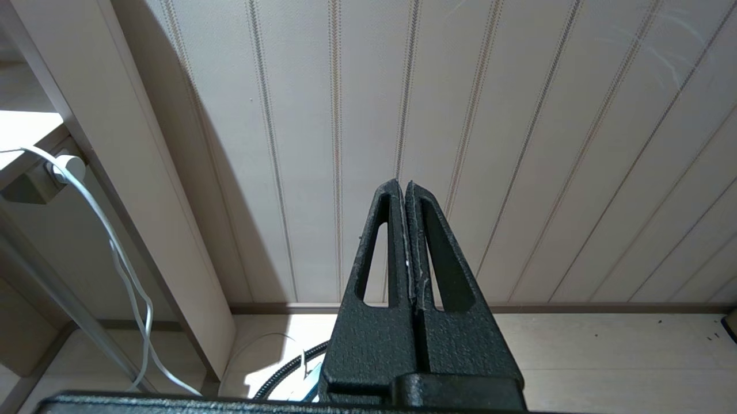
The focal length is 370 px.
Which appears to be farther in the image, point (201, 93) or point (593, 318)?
point (593, 318)

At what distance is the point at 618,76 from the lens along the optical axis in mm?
616

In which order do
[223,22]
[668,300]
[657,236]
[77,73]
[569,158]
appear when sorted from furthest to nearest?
1. [668,300]
2. [657,236]
3. [569,158]
4. [223,22]
5. [77,73]

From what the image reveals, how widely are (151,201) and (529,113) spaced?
0.68m

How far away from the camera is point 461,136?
690 millimetres

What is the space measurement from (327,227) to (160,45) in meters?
0.46

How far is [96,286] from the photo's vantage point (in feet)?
3.04

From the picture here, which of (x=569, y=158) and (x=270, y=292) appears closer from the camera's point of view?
(x=569, y=158)

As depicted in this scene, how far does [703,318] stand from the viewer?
105.4 cm

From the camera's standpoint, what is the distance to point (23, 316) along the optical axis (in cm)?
91.8

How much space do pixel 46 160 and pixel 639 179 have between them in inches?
38.98

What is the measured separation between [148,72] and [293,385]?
75.9 cm

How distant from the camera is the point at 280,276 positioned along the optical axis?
0.96 m

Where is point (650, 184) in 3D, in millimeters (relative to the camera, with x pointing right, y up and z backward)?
(589, 50, -766)

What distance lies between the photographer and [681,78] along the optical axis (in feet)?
2.03

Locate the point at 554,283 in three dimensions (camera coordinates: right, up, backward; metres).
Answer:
(0.494, -0.201, -0.986)

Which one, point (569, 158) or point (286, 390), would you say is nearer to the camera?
point (569, 158)

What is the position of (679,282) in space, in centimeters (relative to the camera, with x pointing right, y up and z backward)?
(84.1, -20.1, -99.0)

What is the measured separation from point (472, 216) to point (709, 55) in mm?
478

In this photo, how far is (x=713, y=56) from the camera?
595mm

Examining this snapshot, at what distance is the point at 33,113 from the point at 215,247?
0.47 meters

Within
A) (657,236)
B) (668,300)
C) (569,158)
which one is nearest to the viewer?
(569,158)

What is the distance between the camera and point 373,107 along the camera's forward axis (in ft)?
2.13
